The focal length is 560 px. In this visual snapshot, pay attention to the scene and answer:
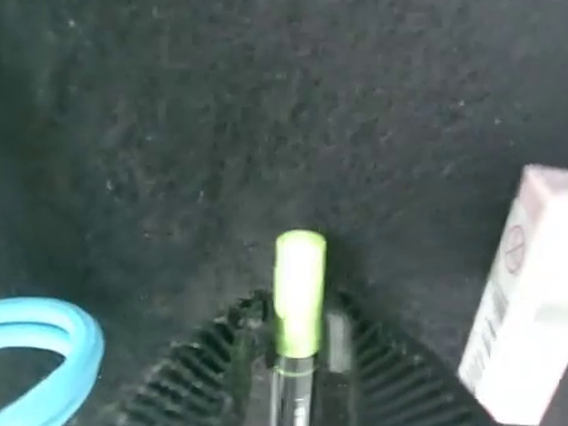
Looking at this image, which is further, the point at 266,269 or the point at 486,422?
the point at 266,269

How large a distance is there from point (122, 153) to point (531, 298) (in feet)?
0.30

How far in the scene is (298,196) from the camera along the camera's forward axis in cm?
12.4

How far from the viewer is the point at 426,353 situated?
0.339 feet

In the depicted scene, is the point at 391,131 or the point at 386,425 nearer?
the point at 386,425

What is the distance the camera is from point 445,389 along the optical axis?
0.10 metres

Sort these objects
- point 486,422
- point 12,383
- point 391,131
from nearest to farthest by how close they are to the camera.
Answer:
point 486,422 → point 391,131 → point 12,383

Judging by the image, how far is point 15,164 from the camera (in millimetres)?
128

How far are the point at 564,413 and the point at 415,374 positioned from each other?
0.07 metres

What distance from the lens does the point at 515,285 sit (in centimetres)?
11.6

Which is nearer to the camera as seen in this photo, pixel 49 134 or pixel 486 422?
pixel 486 422

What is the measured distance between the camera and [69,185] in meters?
0.13

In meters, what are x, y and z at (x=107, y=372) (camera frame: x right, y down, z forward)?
(-0.048, 0.044, 0.154)

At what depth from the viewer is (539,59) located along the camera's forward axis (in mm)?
105

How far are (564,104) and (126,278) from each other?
0.11 metres

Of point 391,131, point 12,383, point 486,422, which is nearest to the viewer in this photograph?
point 486,422

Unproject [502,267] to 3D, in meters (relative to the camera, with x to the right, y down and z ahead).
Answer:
(0.049, 0.012, 0.122)

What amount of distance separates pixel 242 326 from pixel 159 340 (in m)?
0.04

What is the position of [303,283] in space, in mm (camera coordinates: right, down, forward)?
(4, 15, 117)

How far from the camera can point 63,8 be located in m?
0.11

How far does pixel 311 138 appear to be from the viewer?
11.7cm

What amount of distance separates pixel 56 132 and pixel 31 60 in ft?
0.05
